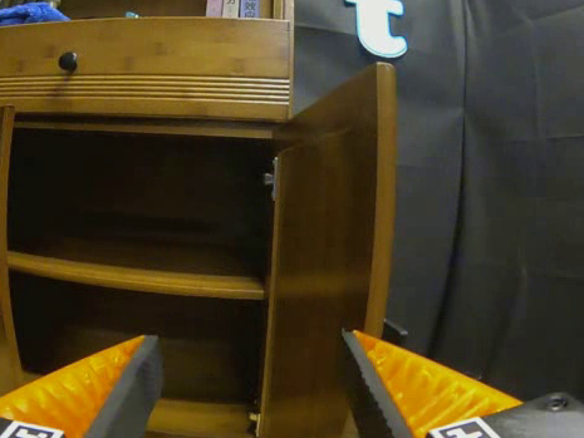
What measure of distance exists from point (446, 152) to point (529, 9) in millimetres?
549

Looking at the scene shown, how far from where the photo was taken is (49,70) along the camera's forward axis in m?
0.415

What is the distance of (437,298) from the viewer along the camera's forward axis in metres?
1.166

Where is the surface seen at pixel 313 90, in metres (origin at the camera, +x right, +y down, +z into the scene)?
(0.060, -0.373, 0.995)

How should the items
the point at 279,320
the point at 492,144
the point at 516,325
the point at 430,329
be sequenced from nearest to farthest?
the point at 279,320
the point at 516,325
the point at 492,144
the point at 430,329

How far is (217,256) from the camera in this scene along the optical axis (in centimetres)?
66.0

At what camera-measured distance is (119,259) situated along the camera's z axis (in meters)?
0.568

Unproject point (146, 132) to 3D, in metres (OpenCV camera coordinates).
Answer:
(-0.172, -0.114, 0.444)

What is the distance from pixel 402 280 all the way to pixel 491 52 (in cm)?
80.7

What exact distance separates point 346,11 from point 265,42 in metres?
0.730

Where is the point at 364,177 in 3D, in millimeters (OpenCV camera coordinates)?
(37, -23, 201)

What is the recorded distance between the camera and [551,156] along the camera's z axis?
2.763ft

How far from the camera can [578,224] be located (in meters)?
0.773

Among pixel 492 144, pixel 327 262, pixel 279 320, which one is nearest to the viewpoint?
pixel 327 262

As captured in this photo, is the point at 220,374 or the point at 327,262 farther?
the point at 220,374

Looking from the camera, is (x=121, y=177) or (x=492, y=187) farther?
(x=492, y=187)

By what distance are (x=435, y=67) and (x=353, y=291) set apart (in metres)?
1.095

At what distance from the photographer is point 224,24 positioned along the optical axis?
0.441m

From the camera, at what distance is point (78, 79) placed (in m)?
0.421

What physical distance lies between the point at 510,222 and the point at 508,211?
0.115ft

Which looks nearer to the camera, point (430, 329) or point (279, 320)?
point (279, 320)

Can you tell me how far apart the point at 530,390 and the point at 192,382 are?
32.54 inches

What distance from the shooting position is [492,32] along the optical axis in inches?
39.03
